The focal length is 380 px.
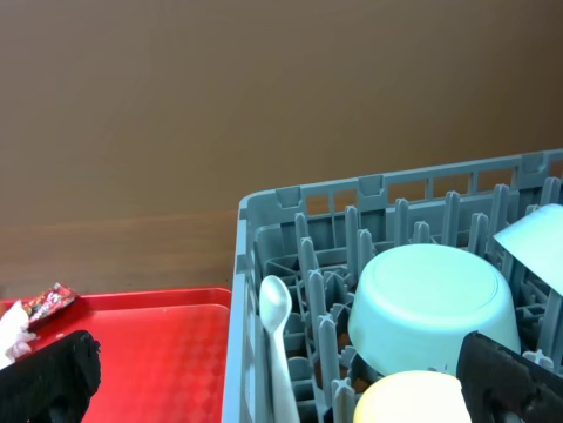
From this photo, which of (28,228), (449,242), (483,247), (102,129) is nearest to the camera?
(483,247)

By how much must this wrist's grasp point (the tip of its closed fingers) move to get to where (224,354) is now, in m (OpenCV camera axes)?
(-0.051, 0.097, 0.256)

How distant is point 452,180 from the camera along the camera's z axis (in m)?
0.452

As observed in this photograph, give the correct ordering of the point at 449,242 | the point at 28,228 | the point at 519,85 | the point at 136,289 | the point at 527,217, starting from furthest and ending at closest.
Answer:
the point at 28,228 → the point at 519,85 → the point at 136,289 → the point at 449,242 → the point at 527,217

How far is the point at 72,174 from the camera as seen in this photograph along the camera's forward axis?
0.649 metres

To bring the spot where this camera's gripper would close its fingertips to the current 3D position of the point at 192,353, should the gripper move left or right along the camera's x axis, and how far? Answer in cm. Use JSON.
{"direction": "left", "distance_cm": 8.2}

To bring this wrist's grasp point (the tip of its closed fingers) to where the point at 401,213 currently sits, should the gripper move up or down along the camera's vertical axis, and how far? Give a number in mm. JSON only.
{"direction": "up", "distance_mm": 33}

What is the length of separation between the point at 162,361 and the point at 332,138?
0.398 m

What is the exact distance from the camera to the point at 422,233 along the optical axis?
338mm

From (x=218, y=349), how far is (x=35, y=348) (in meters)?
0.196

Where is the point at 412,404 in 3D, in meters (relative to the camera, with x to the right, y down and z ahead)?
(0.052, 0.077, 0.152)

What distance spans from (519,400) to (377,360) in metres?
0.196

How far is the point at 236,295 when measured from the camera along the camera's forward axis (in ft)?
0.871

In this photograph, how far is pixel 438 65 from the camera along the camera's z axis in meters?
0.539

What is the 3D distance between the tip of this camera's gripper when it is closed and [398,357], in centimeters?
17.8

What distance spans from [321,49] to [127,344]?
45.2cm

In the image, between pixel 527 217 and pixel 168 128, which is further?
pixel 168 128

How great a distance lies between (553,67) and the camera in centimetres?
53.1

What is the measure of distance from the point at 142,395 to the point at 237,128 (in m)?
0.401

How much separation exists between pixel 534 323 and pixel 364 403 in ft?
0.768

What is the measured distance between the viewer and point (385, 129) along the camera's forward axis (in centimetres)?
58.1

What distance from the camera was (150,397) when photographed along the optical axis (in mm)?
316

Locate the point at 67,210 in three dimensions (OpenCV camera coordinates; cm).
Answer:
(-38.6, -0.1, 68.0)

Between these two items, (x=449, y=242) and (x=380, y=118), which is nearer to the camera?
(x=449, y=242)

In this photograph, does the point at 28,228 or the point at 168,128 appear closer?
the point at 168,128

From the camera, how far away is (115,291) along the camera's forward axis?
0.441 meters

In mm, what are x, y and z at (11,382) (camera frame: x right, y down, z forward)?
(-47, 30, 66)
